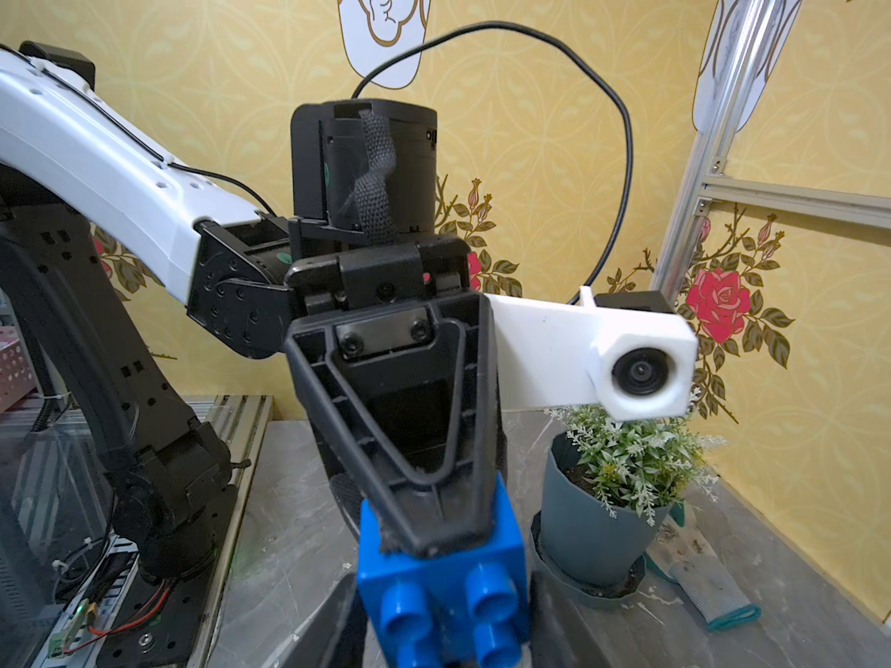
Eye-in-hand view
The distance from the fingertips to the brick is 0.016 metres.
